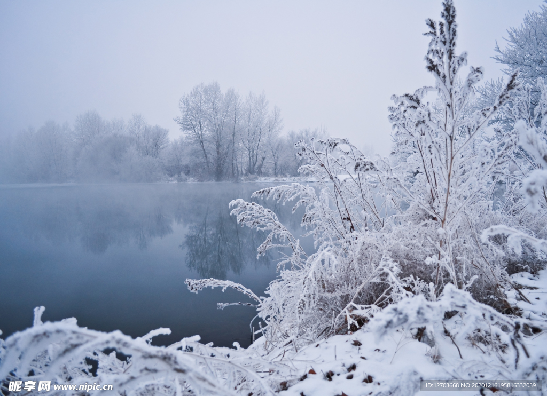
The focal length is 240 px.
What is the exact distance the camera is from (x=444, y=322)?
1255mm

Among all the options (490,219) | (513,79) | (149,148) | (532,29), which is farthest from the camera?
(149,148)

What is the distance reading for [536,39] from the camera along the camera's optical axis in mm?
6816

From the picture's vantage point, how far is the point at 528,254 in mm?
1873

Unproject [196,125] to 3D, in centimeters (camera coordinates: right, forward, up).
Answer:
(-824, 2612, 779)

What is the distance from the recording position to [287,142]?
33.2 metres

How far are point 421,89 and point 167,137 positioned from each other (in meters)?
36.1

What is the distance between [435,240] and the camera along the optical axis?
1.56m

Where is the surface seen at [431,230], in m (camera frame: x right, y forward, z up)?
(1.00, 1.55, -0.20)

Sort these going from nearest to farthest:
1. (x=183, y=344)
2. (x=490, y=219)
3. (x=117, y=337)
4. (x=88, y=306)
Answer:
(x=117, y=337) → (x=183, y=344) → (x=490, y=219) → (x=88, y=306)

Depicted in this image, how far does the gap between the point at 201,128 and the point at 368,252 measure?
89.5 feet

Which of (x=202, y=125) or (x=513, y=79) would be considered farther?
(x=202, y=125)

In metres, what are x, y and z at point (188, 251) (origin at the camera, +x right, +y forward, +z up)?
(-2.20, 6.36, -1.40)

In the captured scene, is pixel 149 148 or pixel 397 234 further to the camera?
pixel 149 148

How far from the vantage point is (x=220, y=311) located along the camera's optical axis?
144 inches

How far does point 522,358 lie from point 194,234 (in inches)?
311

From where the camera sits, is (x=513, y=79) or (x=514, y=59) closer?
(x=513, y=79)

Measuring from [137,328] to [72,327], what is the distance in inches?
136

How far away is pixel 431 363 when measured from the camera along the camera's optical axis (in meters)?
0.96

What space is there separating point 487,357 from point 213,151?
27953mm

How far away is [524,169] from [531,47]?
27.2 feet

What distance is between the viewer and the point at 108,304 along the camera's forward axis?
12.7ft

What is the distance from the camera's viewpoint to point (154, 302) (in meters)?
3.92
